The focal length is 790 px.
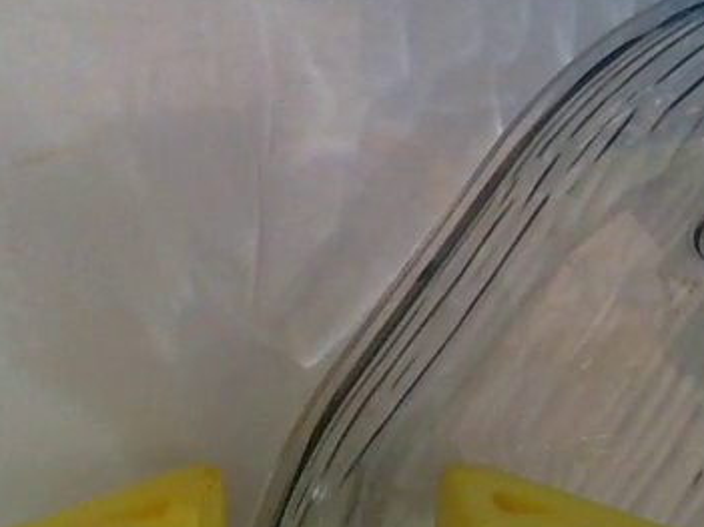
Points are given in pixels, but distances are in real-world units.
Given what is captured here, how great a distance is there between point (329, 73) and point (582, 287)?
44 millimetres

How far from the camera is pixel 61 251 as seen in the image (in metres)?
0.090

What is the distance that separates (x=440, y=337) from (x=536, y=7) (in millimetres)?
45

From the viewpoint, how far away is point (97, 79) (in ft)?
0.294

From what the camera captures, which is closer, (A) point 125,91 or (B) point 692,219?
(A) point 125,91

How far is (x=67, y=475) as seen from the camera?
9.3 cm

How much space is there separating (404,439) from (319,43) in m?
0.051

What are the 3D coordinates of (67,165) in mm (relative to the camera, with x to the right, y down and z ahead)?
(-33, -11, 90)

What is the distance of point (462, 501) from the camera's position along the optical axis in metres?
0.083

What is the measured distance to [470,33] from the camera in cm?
10.0

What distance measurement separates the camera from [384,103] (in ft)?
0.323

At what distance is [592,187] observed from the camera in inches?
4.19

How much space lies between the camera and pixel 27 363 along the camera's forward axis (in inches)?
3.57

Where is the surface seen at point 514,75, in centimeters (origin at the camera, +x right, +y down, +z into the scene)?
(2.1, -2.5, 10.2)

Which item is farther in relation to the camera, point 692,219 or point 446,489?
point 692,219
